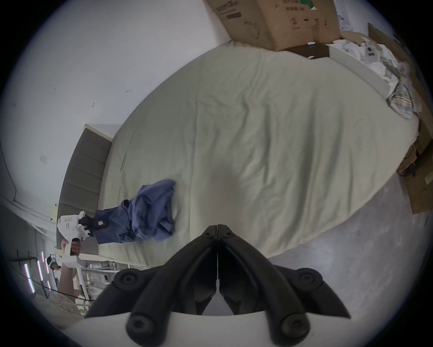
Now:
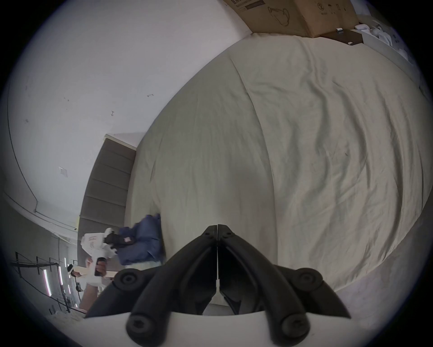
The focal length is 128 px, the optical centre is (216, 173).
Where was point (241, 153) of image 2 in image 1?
[180, 152]
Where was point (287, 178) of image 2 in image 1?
[201, 171]
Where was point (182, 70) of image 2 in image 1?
[160, 70]
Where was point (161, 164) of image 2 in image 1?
[130, 157]
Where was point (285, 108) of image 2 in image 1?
[216, 119]
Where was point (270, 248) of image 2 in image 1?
[186, 219]
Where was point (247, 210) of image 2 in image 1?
[176, 192]
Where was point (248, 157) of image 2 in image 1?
[183, 156]
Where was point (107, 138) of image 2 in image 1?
[86, 128]
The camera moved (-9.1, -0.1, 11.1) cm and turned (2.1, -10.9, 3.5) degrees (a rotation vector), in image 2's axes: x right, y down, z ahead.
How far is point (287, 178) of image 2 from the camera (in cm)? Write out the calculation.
Match in image 1: (201, 171)
Lens distortion: too large to triangulate
Estimated depth ≈ 18.7 cm
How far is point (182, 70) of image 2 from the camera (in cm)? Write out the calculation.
Match in image 1: (160, 70)
Lens distortion: too large to triangulate
Estimated depth ≈ 73.7 cm
